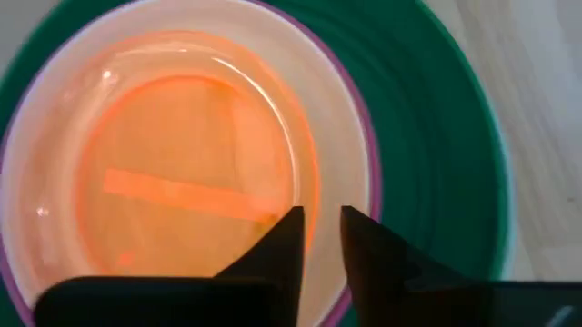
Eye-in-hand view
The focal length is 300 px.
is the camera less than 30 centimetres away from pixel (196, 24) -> Yep
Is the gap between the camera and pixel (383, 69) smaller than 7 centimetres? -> Nope
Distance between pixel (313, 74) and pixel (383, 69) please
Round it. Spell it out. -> Four centimetres
